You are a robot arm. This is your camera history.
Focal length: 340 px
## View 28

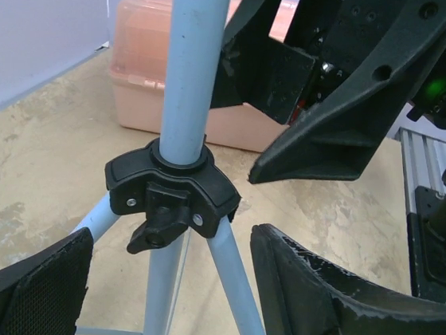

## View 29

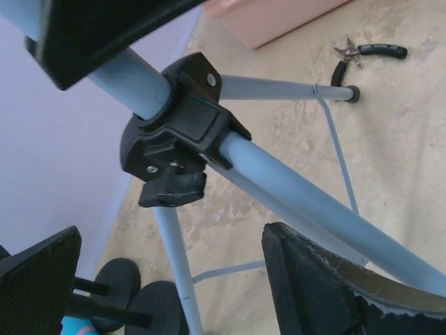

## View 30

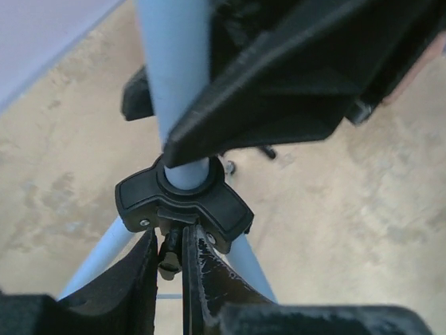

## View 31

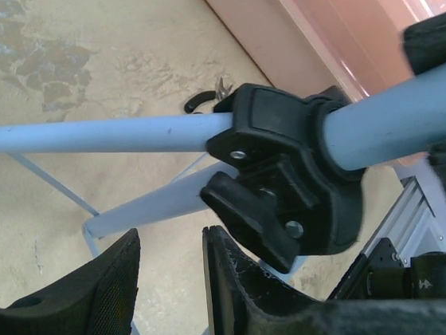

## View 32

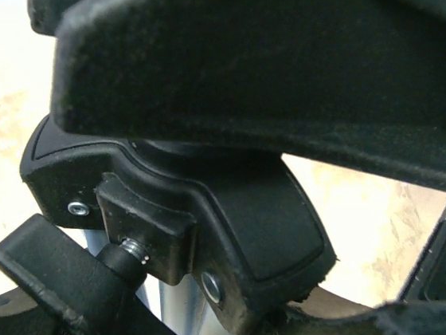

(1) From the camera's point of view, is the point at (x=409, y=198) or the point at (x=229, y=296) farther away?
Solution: The point at (x=409, y=198).
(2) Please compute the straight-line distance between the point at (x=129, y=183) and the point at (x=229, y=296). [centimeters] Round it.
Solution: 3 cm.
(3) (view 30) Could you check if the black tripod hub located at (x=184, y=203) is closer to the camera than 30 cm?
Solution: Yes.
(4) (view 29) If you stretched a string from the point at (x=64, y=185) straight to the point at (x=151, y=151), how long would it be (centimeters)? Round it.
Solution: 51 cm.
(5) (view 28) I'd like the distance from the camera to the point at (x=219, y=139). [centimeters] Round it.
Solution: 60 cm.
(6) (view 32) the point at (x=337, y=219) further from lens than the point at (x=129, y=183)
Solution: Yes.
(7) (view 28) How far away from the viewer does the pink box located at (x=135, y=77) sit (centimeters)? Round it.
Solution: 52 cm.
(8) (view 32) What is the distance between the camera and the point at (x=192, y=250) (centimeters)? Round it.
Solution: 8 cm.
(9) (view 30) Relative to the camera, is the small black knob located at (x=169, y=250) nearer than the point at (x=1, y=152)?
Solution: Yes.
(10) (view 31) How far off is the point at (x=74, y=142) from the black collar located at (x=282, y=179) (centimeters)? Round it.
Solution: 9 cm.
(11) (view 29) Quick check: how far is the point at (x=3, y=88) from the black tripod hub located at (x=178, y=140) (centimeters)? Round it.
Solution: 51 cm.
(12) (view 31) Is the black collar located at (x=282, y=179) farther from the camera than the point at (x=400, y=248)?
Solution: No.
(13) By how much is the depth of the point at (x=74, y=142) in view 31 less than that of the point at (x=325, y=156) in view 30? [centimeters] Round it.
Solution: 37 cm.
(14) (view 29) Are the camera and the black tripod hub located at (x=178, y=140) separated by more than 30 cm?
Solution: No.
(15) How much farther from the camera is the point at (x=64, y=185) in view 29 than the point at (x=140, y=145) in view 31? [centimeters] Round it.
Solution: 45 cm.
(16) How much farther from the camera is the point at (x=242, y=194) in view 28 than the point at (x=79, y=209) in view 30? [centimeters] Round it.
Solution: 9 cm.
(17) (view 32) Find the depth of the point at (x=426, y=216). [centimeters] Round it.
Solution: 48 cm.
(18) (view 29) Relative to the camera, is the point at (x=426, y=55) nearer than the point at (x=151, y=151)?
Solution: No.
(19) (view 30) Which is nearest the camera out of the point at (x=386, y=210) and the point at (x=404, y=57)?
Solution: The point at (x=404, y=57).
